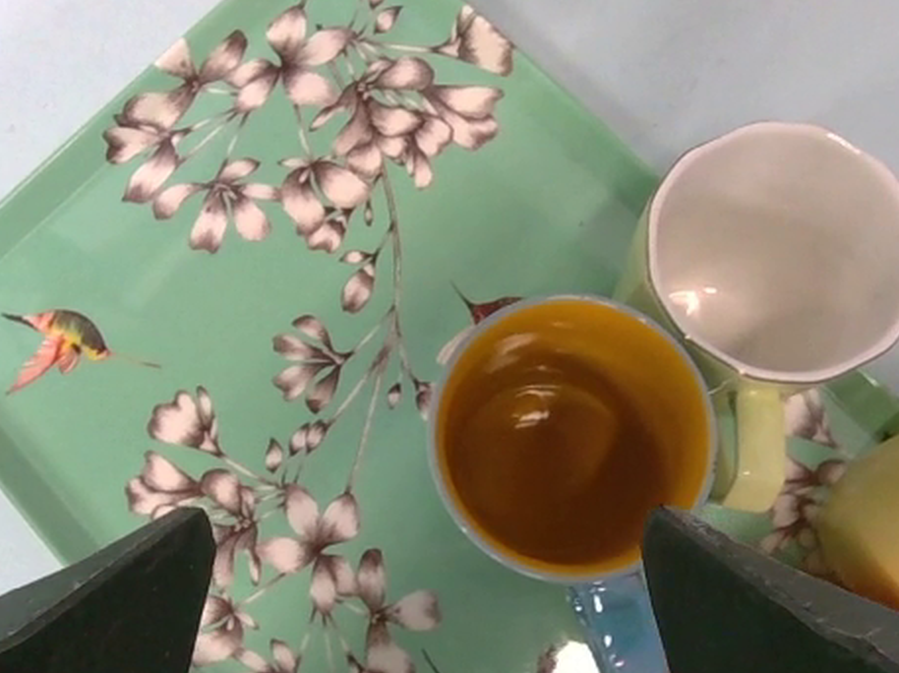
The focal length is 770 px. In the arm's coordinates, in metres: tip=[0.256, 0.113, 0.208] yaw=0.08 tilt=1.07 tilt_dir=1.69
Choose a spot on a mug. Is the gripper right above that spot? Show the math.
Mug: pixel (779, 239)
Spot straight below the gripper: (460, 552)
Error right in the image ≈ 0.122 m
Error up in the image ≈ 0.113 m
Image right, in the arm's axes = (cos(yaw), sin(yaw)) = (cos(0.08), sin(0.08)) = (0.997, 0.080)
Image up, in the arm's axes = (-sin(yaw), cos(yaw)) = (-0.080, 0.997)
Move = error right · image right + error up · image up = 0.122 · (0.997, 0.080) + 0.113 · (-0.080, 0.997) = (0.113, 0.122) m
Goal = tip + move = (0.256, 0.113) + (0.113, 0.122) = (0.369, 0.235) m
Distance to move = √(0.113² + 0.122²) = 0.166 m
Lined up (within 0.02 m)? 0.166 ≥ 0.02, so no
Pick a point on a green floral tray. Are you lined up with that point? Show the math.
Green floral tray: pixel (211, 307)
Spot straight below the gripper: (460, 552)
Error right in the image ≈ -0.115 m
Error up in the image ≈ 0.115 m
Image right, in the arm's axes = (cos(yaw), sin(yaw)) = (cos(0.08), sin(0.08)) = (0.997, 0.080)
Image up, in the arm's axes = (-sin(yaw), cos(yaw)) = (-0.080, 0.997)
Move = error right · image right + error up · image up = -0.115 · (0.997, 0.080) + 0.115 · (-0.080, 0.997) = (-0.124, 0.105) m
Goal = tip + move = (0.256, 0.113) + (-0.124, 0.105) = (0.132, 0.218) m
Distance to move = √((-0.124)² + 0.105²) = 0.162 m
Lined up (within 0.02 m)? 0.162 ≥ 0.02, so no
